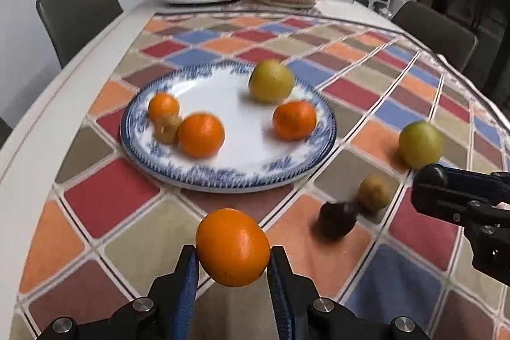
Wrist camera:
**Question:** Suppose I mirror this picture across its vertical axis. Would the small brown fruit located at <166, 127> then appear on the right or left?
**Answer:** right

**Question:** From the camera's view, a person staring at the yellow-green apple hears 'look at the small brown fruit located at <166, 127>'. Which way do they turn, right or left?
**Answer:** left

**Question:** Does the part of the checkered cloth located at <128, 194> fall inside the left half of the frame?
**Answer:** yes

